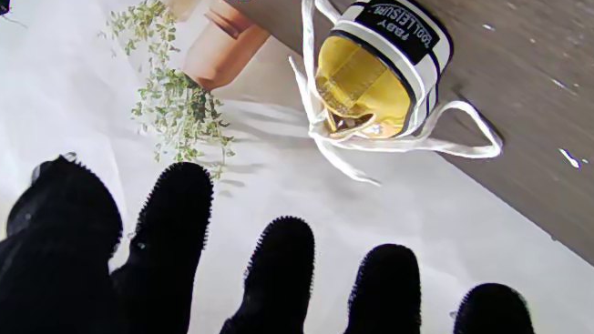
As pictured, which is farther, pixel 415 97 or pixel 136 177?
pixel 136 177

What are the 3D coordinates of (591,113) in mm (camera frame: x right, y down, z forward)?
(135, -25, 255)

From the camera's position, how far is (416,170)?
552 millimetres

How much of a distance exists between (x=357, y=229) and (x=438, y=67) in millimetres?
294

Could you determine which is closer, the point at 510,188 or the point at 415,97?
the point at 415,97

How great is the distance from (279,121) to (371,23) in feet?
1.074

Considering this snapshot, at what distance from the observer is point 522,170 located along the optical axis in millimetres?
409

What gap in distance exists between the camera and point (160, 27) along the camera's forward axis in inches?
25.62

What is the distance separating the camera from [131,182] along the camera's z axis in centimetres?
62.4

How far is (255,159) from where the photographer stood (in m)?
0.596

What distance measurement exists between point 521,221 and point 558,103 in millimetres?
284

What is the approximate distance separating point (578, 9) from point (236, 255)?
1.496 ft

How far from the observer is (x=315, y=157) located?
1.901 feet

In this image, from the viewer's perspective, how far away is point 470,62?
0.980 ft

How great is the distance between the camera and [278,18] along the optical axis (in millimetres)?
528

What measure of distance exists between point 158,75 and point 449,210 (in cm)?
38.9

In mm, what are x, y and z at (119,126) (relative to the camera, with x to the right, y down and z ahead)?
(-239, -53, 640)

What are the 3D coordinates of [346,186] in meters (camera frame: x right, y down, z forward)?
(0.051, 0.021, 0.567)

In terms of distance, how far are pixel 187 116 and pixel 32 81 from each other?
0.846 feet

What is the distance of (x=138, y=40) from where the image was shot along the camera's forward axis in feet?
2.146
